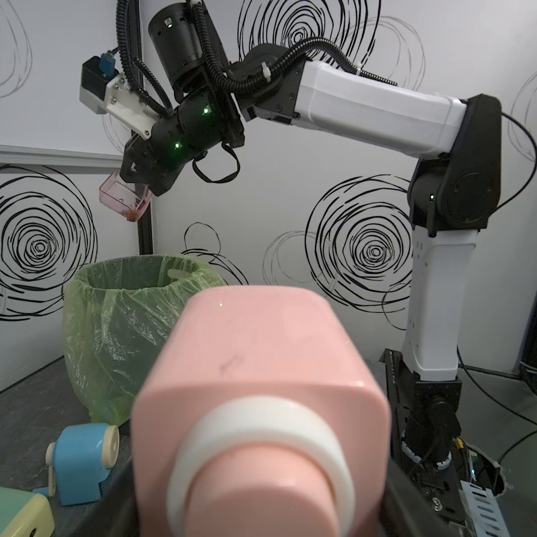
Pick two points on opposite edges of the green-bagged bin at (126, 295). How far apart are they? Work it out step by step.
Real size: about 26.1 cm
Edges: (72, 386), (167, 256)
Apparent size = sqrt((167 - 72)^2 + (386 - 256)^2) = 161 px
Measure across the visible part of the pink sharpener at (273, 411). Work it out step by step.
Real size: about 5.6 cm
Edges: (133, 411), (389, 411)
Apparent size = 389 - 133 = 256 px
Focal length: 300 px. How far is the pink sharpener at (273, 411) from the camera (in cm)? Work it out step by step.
Distance = focal length * real size / apparent size = 300 * 5.6 / 256 = 6.6 cm
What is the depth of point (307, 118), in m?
0.335
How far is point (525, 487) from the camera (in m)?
0.429
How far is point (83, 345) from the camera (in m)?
0.401
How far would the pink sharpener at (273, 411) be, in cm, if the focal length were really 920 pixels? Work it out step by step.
Distance = focal length * real size / apparent size = 920 * 5.6 / 256 = 20.1 cm
